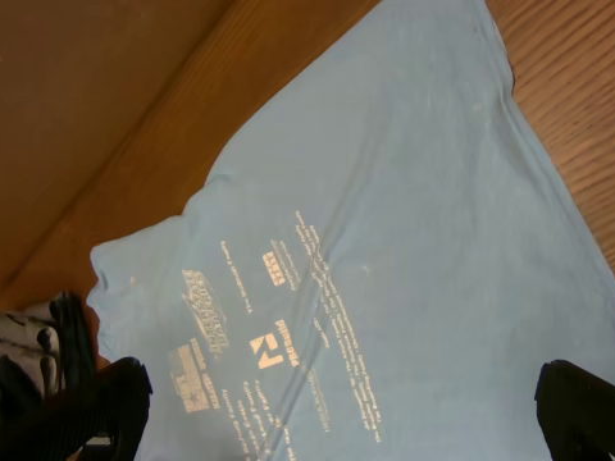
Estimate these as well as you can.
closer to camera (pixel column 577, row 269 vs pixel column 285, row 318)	Pixel column 577, row 269
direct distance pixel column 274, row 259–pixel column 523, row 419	30.3 cm
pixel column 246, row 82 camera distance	51.4 cm
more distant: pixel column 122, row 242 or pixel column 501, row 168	Pixel column 122, row 242
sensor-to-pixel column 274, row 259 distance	50.0 cm
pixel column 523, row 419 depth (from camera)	34.8 cm
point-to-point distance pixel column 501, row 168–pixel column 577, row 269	10.4 cm
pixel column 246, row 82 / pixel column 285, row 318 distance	28.9 cm
